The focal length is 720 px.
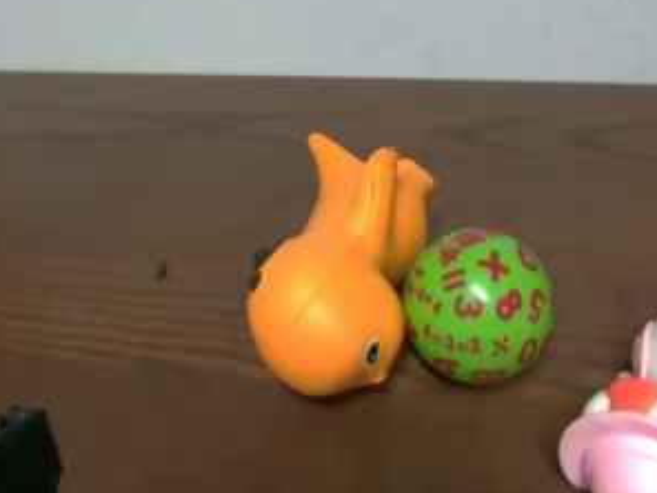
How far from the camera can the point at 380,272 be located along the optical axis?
12.84 inches

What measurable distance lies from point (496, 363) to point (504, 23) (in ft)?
1.21

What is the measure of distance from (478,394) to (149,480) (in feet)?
0.47

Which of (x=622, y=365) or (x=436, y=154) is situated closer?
(x=622, y=365)

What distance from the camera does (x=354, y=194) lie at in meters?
0.35

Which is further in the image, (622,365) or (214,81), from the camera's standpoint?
(214,81)

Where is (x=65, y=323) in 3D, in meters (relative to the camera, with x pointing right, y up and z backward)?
(-0.136, -0.039, -0.391)

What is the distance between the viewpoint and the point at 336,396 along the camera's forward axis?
33.3 cm

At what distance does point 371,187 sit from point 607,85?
0.34m

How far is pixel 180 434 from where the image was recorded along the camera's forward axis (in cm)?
32.3

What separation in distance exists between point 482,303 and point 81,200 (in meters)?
0.31

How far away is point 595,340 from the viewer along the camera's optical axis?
34.7 centimetres

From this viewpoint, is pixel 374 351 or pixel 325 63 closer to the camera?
pixel 374 351

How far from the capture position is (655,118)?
0.53 metres

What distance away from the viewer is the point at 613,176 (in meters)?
0.47

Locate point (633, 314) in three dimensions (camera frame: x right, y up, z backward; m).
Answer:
(0.155, -0.034, -0.359)

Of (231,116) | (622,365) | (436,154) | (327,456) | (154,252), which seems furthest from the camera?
(231,116)

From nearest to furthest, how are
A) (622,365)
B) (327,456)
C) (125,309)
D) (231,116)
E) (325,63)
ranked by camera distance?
(327,456), (622,365), (125,309), (231,116), (325,63)

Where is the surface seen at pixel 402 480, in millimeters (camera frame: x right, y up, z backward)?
(30, -93, -293)

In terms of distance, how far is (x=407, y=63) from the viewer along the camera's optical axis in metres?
0.62

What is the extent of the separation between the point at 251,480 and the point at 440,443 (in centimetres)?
7.9

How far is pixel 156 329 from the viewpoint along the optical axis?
0.38m

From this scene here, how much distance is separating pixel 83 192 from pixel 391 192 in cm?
25.3
